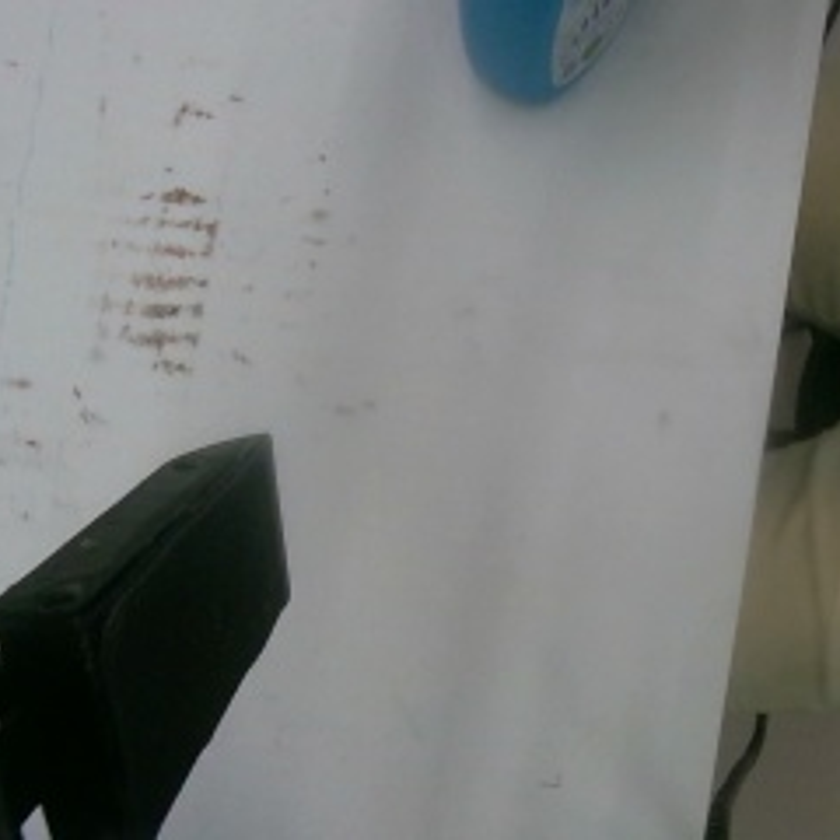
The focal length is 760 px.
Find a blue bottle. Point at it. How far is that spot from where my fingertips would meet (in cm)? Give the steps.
Where the fingertips would meet: pixel (597, 465), depth ≈ 11.2 cm
Blue bottle: pixel (537, 40), depth ≈ 24.6 cm
Forward = object depth − fingertip depth = 24.6 − 11.2 = 13.4 cm
Right of the fingertips ≈ -0.7 cm
Down from the fingertips ≈ -13.1 cm
Distance = √(forward² + right² + down²) = √(13.4² + (-0.7)² + (-13.1)²) = 18.8 cm
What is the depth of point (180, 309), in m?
0.294
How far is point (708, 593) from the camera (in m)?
0.292
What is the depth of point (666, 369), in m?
0.295
